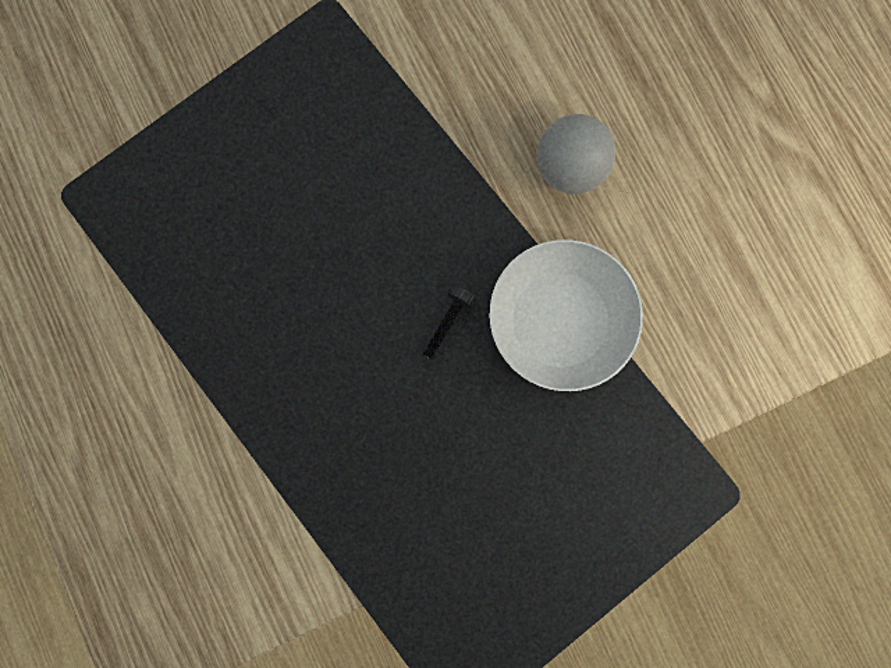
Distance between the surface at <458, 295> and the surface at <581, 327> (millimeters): 110
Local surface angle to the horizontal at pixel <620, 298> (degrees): 51
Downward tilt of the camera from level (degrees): 83
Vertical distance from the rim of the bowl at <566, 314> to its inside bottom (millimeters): 30
